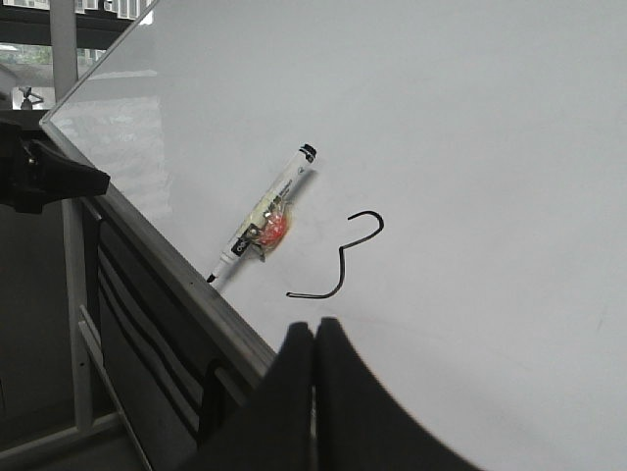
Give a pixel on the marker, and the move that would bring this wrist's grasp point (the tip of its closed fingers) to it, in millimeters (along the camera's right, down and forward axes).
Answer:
[285,184], offset (-27, -65, 276)

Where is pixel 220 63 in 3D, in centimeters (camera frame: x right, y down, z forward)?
(-12.3, -20.7, 61.6)

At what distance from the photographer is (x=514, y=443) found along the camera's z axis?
0.791 ft

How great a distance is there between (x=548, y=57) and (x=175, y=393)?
0.507 meters

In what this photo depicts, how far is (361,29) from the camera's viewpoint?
49.8 cm

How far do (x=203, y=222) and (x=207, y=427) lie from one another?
0.678ft

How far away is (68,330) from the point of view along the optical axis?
44.01 inches

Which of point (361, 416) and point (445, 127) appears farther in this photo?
point (445, 127)

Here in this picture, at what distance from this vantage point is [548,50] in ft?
1.176

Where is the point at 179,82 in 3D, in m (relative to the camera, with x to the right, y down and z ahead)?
(-0.185, -0.191, 0.648)

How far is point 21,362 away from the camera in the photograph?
3.680ft

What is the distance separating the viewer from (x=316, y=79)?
493 mm

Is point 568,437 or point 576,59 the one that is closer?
point 568,437

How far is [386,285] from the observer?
1.067 feet

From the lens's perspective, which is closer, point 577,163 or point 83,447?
point 577,163

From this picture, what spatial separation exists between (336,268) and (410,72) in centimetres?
19.4

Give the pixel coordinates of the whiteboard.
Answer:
[470, 148]

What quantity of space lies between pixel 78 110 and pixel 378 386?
2.682 ft

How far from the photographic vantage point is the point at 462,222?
321mm
